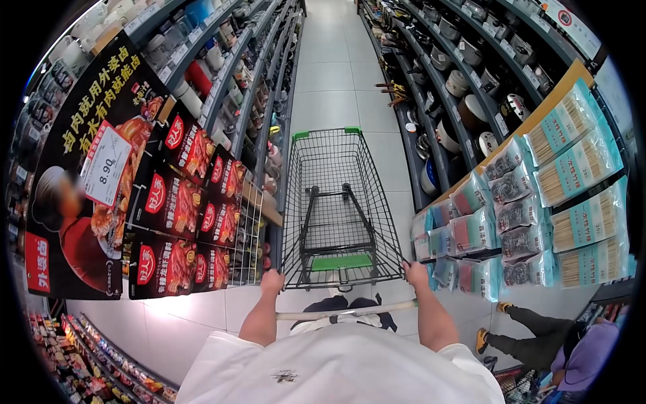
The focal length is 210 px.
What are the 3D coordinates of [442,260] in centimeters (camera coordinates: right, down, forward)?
(61.4, 29.9, 91.7)

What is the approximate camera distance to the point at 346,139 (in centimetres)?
109.4

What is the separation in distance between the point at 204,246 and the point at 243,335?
0.366 metres

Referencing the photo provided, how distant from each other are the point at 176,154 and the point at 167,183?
82 millimetres

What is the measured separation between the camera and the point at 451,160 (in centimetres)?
117.6

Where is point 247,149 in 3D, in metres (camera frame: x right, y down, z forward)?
(-0.437, -0.301, 1.127)

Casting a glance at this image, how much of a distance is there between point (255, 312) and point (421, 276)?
20.11 inches

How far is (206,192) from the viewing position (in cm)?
58.7

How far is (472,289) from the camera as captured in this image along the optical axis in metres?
0.603

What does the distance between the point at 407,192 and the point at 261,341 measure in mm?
1687

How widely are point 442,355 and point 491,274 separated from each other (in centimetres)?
48.0

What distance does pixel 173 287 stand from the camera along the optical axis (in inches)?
15.93

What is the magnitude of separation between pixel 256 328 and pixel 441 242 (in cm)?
91.2

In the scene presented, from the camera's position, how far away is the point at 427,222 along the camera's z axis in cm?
114.1

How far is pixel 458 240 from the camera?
730 millimetres

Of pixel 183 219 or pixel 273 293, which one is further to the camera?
pixel 273 293

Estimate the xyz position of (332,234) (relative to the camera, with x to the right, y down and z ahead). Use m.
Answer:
(0.057, 0.190, 1.199)

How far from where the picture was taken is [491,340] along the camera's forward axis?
1.071 metres

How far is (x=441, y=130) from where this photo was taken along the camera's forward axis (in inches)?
46.15
